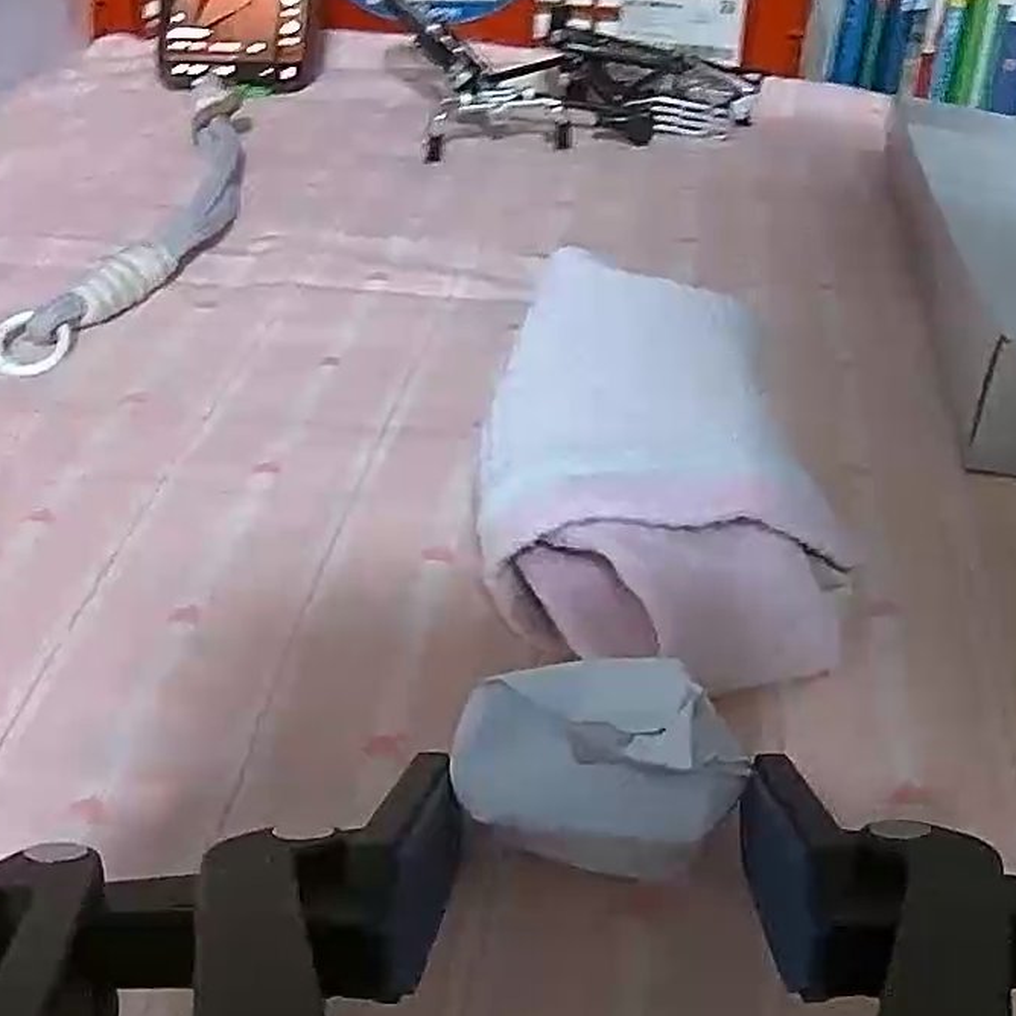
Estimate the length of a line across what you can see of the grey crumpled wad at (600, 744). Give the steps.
Actual size ≈ 2.6 cm
Endpoints: (600, 659), (600, 873)
Size in the image = 873 - 659 = 214 px
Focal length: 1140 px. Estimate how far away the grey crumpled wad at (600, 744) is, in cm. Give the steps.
Distance from the camera = focal length × actual size / size in the image = 1140 × 2.6 / 214 = 13.9 cm
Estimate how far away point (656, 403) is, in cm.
19.4
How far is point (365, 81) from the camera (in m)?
0.493
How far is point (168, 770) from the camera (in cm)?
17.1
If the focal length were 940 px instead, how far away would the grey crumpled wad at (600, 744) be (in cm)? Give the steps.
Distance from the camera = focal length × actual size / size in the image = 940 × 2.6 / 214 = 11.4 cm
